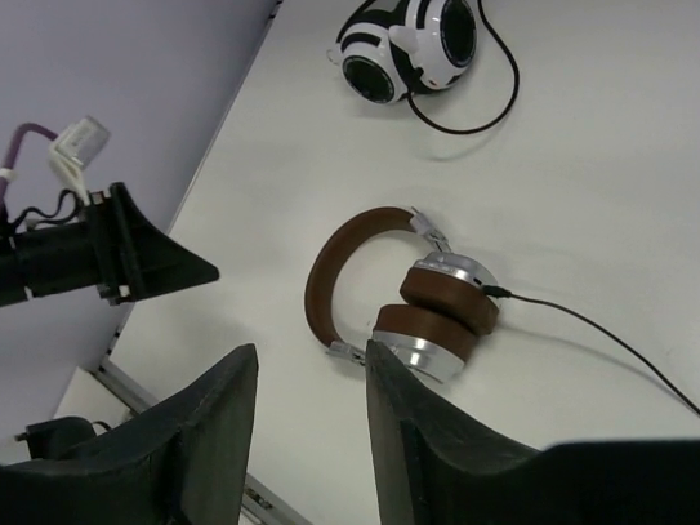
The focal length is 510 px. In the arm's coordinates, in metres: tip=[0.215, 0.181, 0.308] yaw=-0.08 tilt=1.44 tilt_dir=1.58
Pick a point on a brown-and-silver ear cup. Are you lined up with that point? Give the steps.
Brown-and-silver ear cup: pixel (433, 345)
Where the gripper would land if lowered straight down: (573, 485)
Gap right in the image: about -0.060 m
Gap up in the image: about 0.100 m
Image right, in the arm's axes = (cos(yaw), sin(yaw)) = (cos(-0.08), sin(-0.08)) = (0.997, -0.080)
Image up, in the arm's axes = (-sin(yaw), cos(yaw)) = (0.080, 0.997)
Move = gap right * image right + gap up * image up = -0.060 * (0.997, -0.080) + 0.100 * (0.080, 0.997) = (-0.052, 0.105) m
Goal = tip + move = (0.215, 0.181) + (-0.052, 0.105) = (0.163, 0.286) m
Distance to move = sqrt((-0.052)^2 + 0.105^2) = 0.117 m
Lined up (within 0.02 m)? 0.117 >= 0.02, so no
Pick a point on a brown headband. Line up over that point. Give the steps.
Brown headband: pixel (382, 219)
Where the gripper would land if lowered straight down: (573, 485)
Gap right in the image: about -0.112 m
Gap up in the image: about 0.262 m
Image right, in the arm's axes = (cos(yaw), sin(yaw)) = (cos(-0.08), sin(-0.08)) = (0.997, -0.080)
Image up, in the arm's axes = (-sin(yaw), cos(yaw)) = (0.080, 0.997)
Move = gap right * image right + gap up * image up = -0.112 * (0.997, -0.080) + 0.262 * (0.080, 0.997) = (-0.091, 0.270) m
Goal = tip + move = (0.215, 0.181) + (-0.091, 0.270) = (0.124, 0.451) m
Distance to move = sqrt((-0.091)^2 + 0.270^2) = 0.285 m
Lined up to begin with (within 0.02 m)? 0.285 >= 0.02, so no
